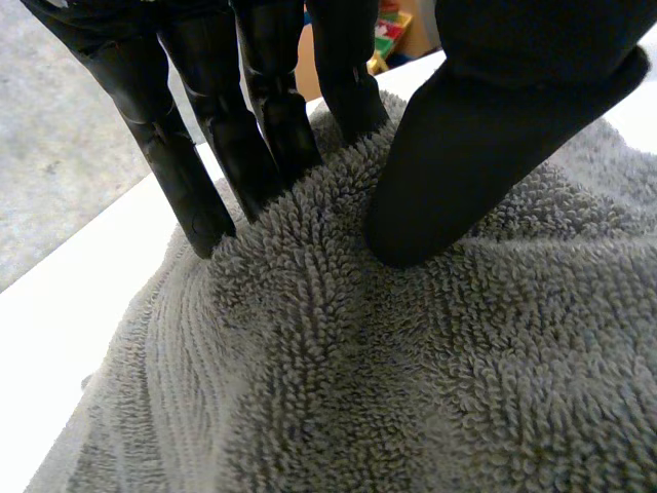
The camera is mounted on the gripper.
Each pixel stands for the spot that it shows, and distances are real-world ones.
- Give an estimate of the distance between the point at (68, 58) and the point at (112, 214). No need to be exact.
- 316 millimeters
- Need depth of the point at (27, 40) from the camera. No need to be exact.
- About 681 millimeters from the camera.
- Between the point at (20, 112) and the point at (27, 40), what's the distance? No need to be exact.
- About 133 millimeters.
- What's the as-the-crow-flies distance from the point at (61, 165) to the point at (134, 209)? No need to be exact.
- They're about 195 millimeters apart.
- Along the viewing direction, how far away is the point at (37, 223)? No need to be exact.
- Roughly 655 millimeters.
